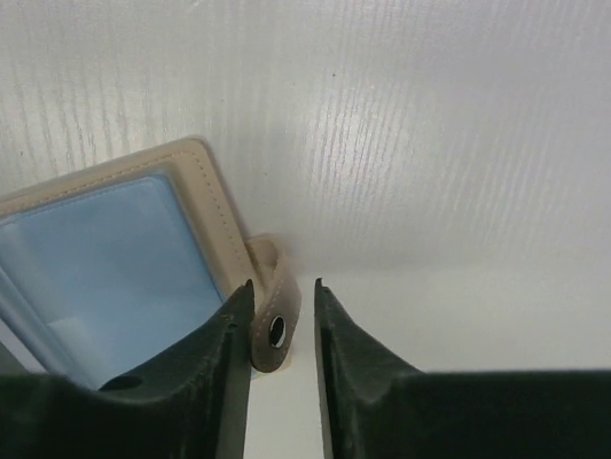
Can you tell me whether pixel (272, 101) or pixel (563, 235) is closer to the camera? Answer: pixel (272, 101)
Can you tell me whether pixel (214, 452) or pixel (306, 227) is closer to the camera? Answer: pixel (214, 452)
Please report the distance between the lens and pixel (47, 279). A rough figure will do. Say it as you would aloud. Answer: fifteen centimetres
Find the distance between pixel (36, 319) and the camera. A rough figure will do. Say it as you would aloud. Answer: sixteen centimetres
Work out how far pixel (272, 157) is from the camera's viewpoint. A rough figure will do. Say it as you would aloud. Answer: fifteen centimetres
Estimate how far pixel (214, 452) lies from pixel (563, 235) in the physical scene. A rough figure will do. Say it as you would aloud. Answer: sixteen centimetres
If you stretched a string from pixel (272, 101) straight to pixel (272, 157), how long would it be? A rough figure will do. Say it as you would aloud. Answer: two centimetres
How far is pixel (306, 227) from pixel (36, 319)? A rough figure will do. Say it as you would aloud. Answer: ten centimetres
